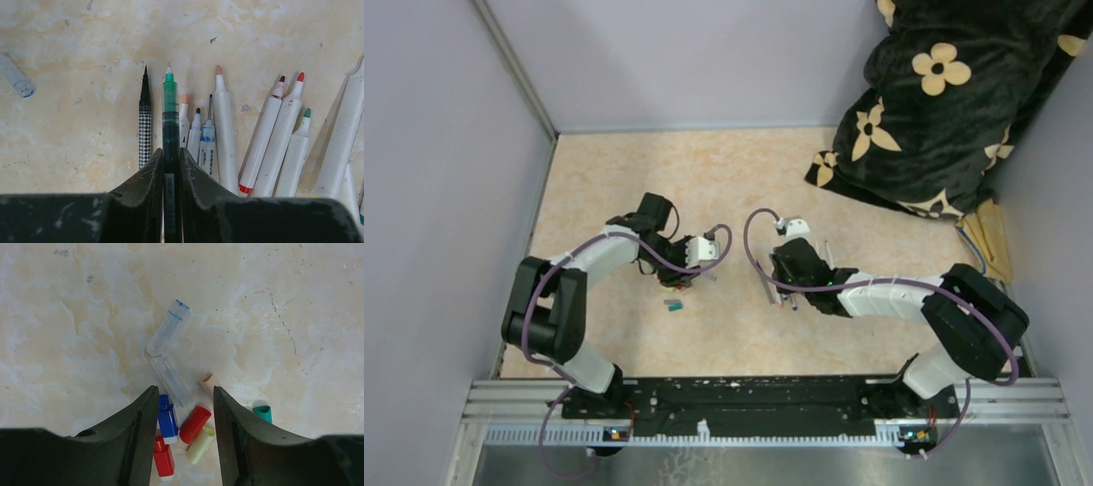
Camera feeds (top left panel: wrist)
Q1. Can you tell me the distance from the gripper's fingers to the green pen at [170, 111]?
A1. Approx. 3.7 centimeters.

